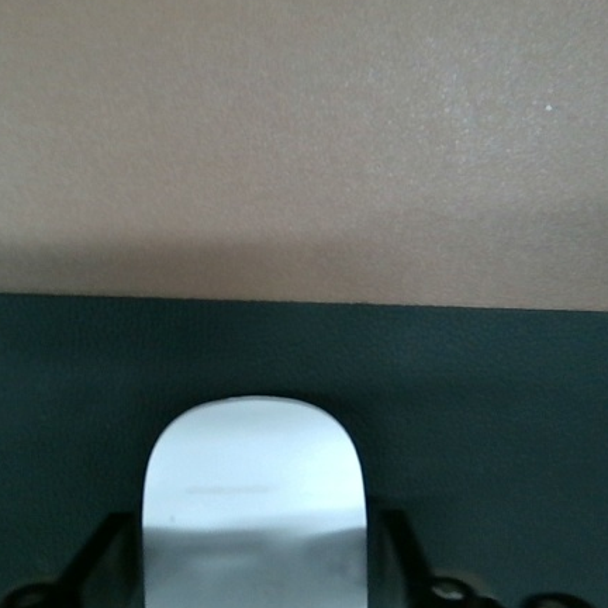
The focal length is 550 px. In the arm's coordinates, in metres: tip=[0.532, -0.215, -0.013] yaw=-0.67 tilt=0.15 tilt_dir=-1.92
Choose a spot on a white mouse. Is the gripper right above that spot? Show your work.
White mouse: pixel (256, 504)
Going straight down, the gripper lands at: (258, 531)
Offset right in the image ≈ 0.000 m
Offset up in the image ≈ 0.022 m
Image right, in the arm's axes = (cos(yaw), sin(yaw)) = (cos(-0.67), sin(-0.67)) = (0.784, -0.621)
Image up, in the arm's axes = (-sin(yaw), cos(yaw)) = (0.621, 0.784)
Move = offset right * image right + offset up * image up = 0.000 * (0.784, -0.621) + 0.022 * (0.621, 0.784) = (0.014, 0.017) m
Target = tip + move = (0.532, -0.215) + (0.014, 0.017) = (0.546, -0.198) m
Distance to move = sqrt(0.014^2 + 0.017^2) = 0.022 m
Lined up (within 0.02 m)? 0.022 >= 0.02, so no
